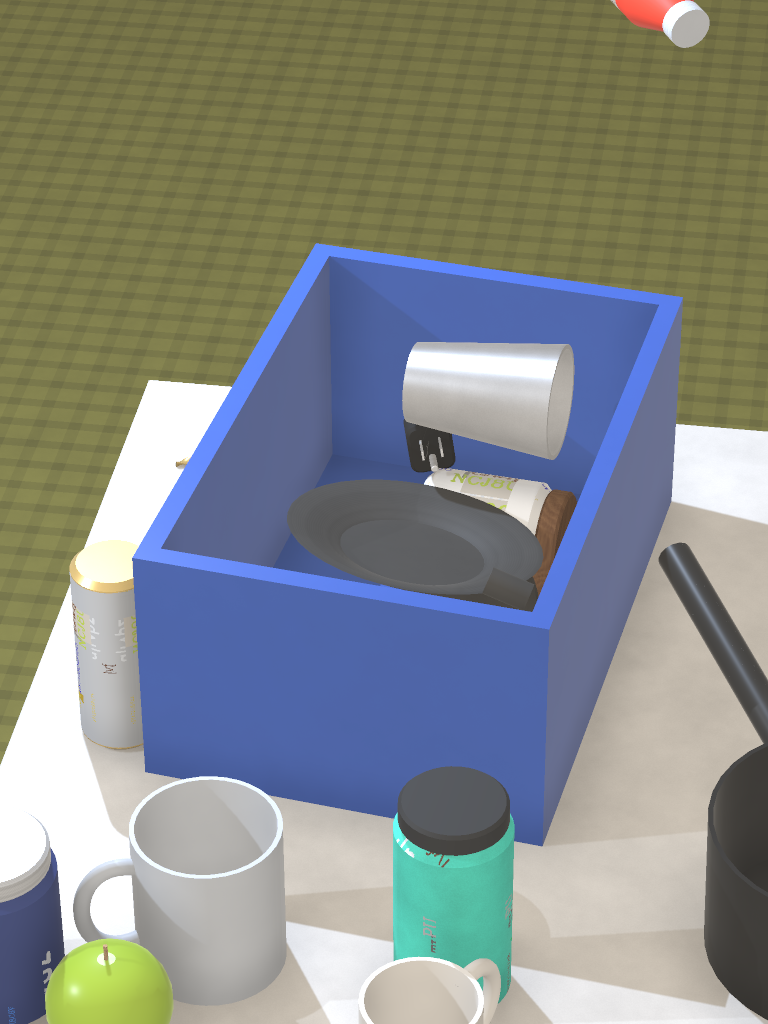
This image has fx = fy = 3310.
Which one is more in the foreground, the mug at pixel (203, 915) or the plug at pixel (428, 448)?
mug
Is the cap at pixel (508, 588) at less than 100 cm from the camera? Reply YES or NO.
NO.
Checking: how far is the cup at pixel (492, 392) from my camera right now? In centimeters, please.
215
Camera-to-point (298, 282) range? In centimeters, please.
226
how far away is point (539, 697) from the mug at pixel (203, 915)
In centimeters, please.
25
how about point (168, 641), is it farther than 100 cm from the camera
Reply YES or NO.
YES.
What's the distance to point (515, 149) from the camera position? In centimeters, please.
402
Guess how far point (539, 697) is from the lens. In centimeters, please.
198
